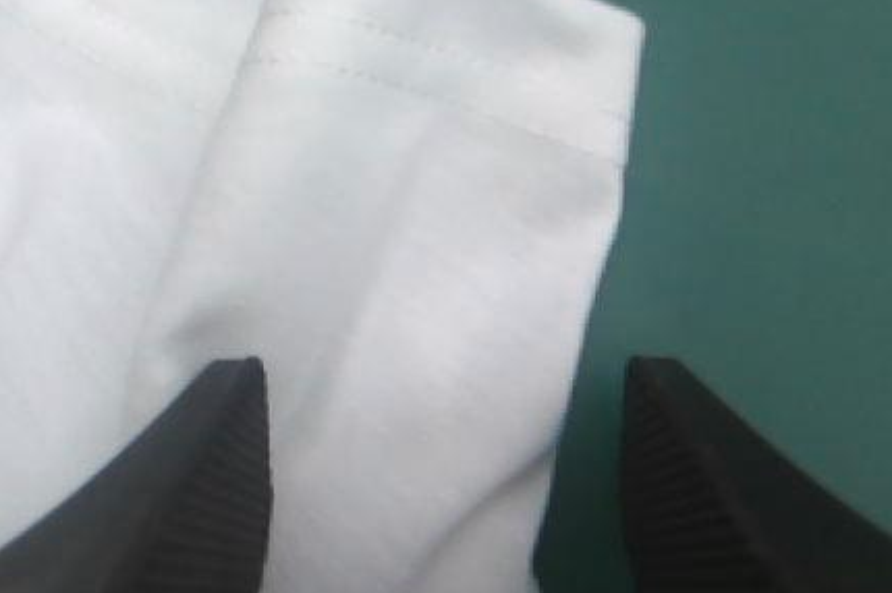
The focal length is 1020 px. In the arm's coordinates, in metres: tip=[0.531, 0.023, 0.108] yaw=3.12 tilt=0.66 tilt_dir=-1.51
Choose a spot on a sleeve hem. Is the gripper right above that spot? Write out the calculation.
Sleeve hem: at (449, 57)
Where the gripper would land: (439, 435)
Offset right in the image ≈ 0.001 m
Offset up in the image ≈ 0.053 m
Image right, in the arm's axes = (cos(yaw), sin(yaw)) = (cos(3.12), sin(3.12)) = (-1.000, 0.022)
Image up, in the arm's axes = (-sin(yaw), cos(yaw)) = (-0.022, -1.000)
Move = offset right × image right + offset up × image up = 0.001 × (-1.000, 0.022) + 0.053 × (-0.022, -1.000) = (-0.002, -0.053) m
New position = tip + move = (0.531, 0.023) + (-0.002, -0.053) = (0.529, -0.030) m
Length of the move = √((-0.002)² + (-0.053)²) = 0.053 m
Lined up (within 0.02 m)? 0.053 ≥ 0.02, so no
